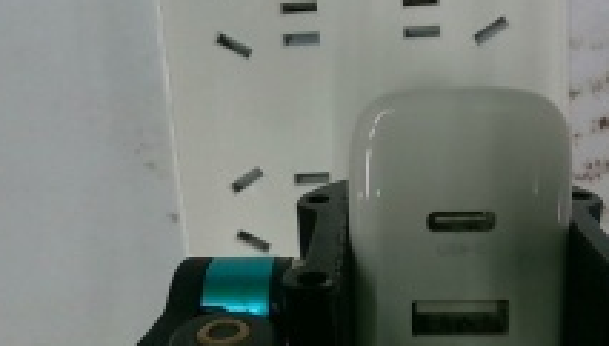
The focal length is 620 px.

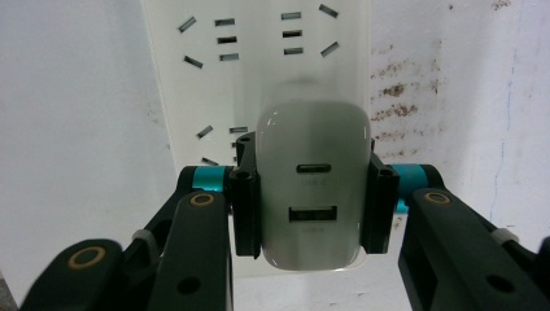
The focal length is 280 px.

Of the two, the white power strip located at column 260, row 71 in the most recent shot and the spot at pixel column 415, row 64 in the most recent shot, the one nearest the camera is the white power strip located at column 260, row 71 in the most recent shot.
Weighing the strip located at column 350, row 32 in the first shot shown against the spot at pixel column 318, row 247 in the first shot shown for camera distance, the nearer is the spot at pixel column 318, row 247 in the first shot shown.
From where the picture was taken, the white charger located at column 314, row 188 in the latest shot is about 8.5 centimeters away.
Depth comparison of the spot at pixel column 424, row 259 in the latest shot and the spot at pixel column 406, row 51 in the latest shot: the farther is the spot at pixel column 406, row 51 in the latest shot.
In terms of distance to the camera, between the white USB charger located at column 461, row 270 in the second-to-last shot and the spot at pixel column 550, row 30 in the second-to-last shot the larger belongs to the spot at pixel column 550, row 30 in the second-to-last shot.
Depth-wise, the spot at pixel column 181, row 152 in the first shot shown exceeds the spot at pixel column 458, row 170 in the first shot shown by 5.1 centimeters.
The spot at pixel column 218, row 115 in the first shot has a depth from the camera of 13.8 centimeters.
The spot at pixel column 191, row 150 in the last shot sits 12.1 centimeters from the camera.
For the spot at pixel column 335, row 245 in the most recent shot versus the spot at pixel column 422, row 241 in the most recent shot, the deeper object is the spot at pixel column 335, row 245 in the most recent shot.
